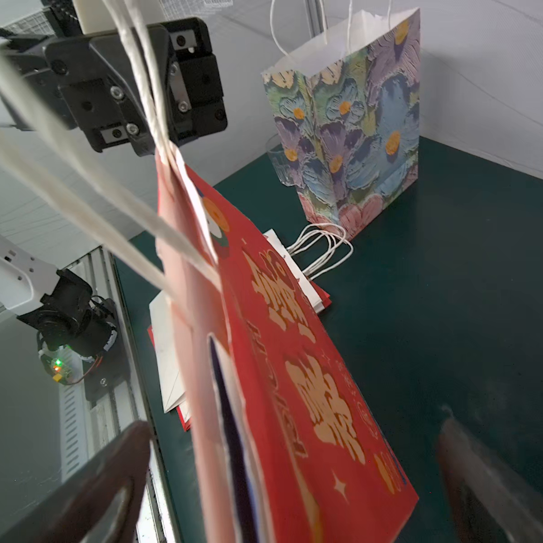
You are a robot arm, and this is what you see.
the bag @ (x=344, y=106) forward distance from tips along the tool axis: 404 mm.
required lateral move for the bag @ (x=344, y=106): Right.
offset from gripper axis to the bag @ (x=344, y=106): Right by 70 mm, then up by 82 mm.
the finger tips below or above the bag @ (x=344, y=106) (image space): Below.
